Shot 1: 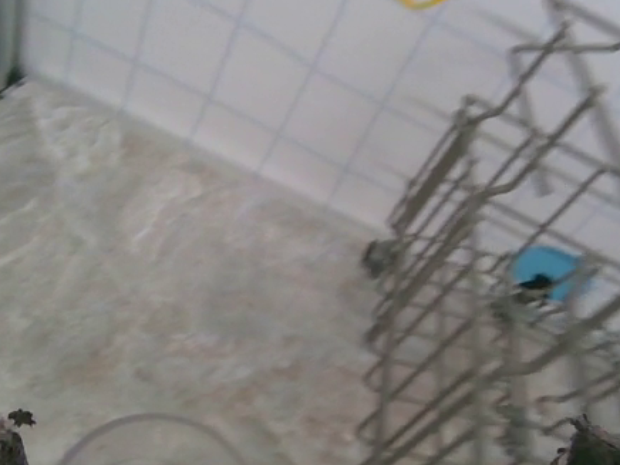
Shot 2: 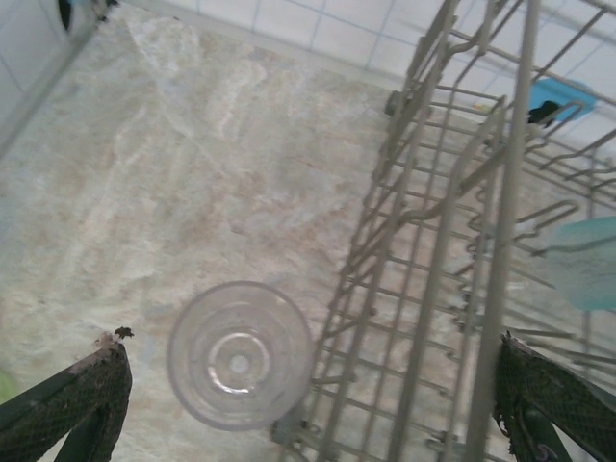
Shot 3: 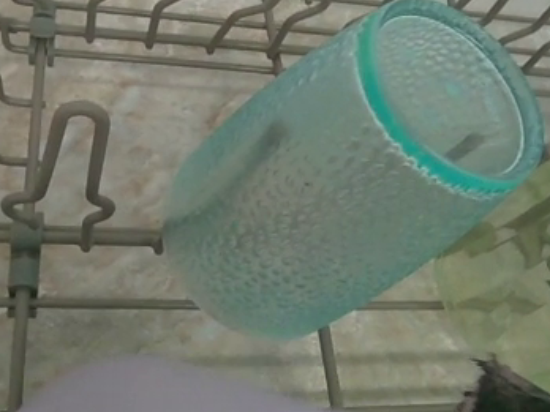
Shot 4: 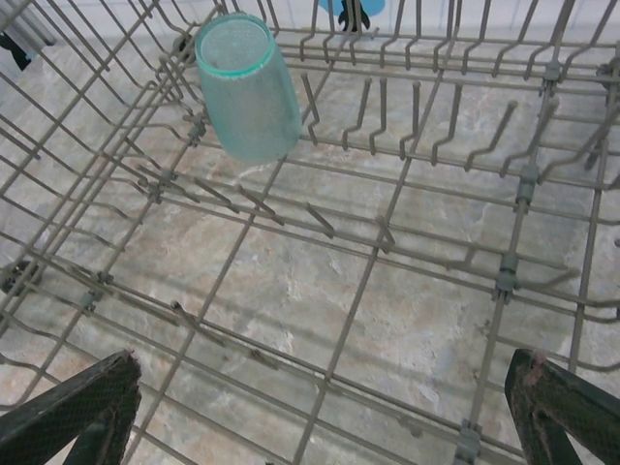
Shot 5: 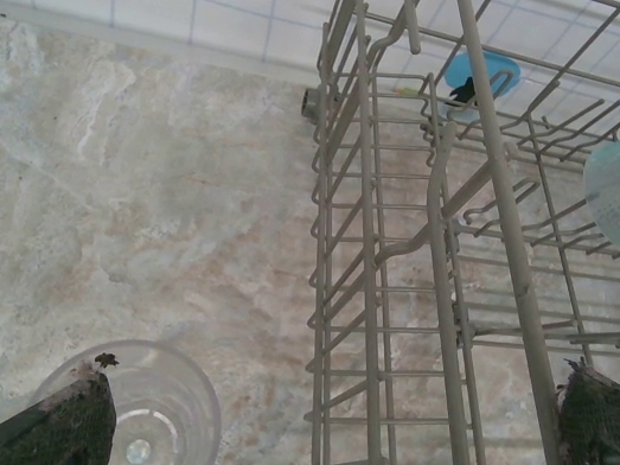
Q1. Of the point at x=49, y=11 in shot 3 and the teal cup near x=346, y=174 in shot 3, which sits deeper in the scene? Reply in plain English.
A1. I think the point at x=49, y=11 in shot 3.

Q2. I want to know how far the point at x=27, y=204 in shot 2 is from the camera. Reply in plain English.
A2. Looks like 316 millimeters.

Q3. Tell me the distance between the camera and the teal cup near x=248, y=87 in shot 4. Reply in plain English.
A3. 256 millimeters from the camera.

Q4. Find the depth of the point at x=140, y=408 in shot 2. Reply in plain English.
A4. That's 273 millimeters.

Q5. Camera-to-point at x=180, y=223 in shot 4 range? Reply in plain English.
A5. Looks like 380 millimeters.

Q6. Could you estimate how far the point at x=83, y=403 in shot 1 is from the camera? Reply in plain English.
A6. The point at x=83, y=403 in shot 1 sits about 308 millimeters away.

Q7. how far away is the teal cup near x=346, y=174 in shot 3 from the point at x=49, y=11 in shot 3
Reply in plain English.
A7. About 181 millimeters, straight-line.

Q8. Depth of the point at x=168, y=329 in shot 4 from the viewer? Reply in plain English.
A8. I'd estimate 327 millimeters.

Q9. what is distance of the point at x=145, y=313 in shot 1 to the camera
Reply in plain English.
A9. The camera is 369 millimeters from the point at x=145, y=313 in shot 1.

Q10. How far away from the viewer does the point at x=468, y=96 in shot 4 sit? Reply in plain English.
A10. Estimated at 373 millimeters.

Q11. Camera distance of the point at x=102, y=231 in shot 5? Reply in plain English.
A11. Close to 343 millimeters.

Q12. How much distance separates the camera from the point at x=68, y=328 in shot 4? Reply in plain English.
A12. It's roughly 321 millimeters from the lens.

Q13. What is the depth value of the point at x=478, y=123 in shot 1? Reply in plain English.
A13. The point at x=478, y=123 in shot 1 sits about 469 millimeters away.

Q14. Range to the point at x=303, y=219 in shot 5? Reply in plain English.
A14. Its depth is about 388 millimeters.

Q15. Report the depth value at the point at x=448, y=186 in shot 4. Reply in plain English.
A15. The depth is 331 millimeters.

